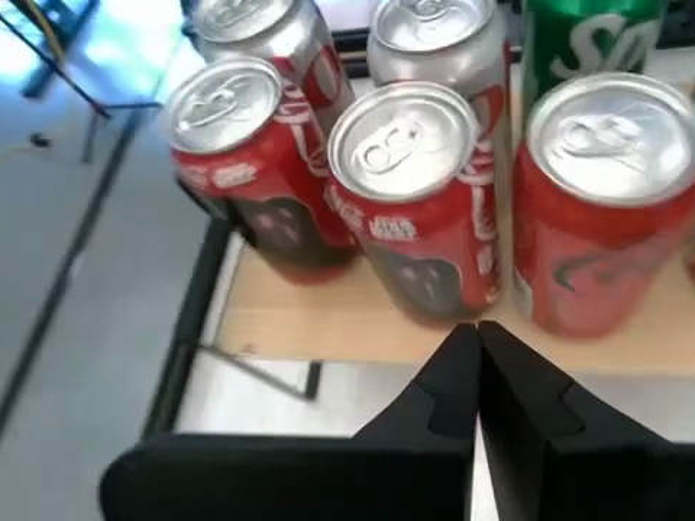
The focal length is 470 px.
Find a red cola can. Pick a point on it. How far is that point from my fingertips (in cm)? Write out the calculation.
Where the fingertips would meet: pixel (460, 347), depth ≈ 11.0 cm
Red cola can: pixel (613, 158), depth ≈ 14.5 cm
Ahead = object depth - fingertip depth = 14.5 - 11.0 = 3.5 cm
Right of the fingertips ≈ 5.1 cm
Down from the fingertips ≈ -5.2 cm
Distance = √(ahead² + right² + down²) = √(3.5² + 5.1² + (-5.2)²) = 8.1 cm
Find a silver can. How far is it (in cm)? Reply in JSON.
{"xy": [272, 29], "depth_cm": 21.6}
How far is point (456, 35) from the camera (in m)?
0.189
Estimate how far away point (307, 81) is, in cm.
23.3
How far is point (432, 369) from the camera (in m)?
0.081
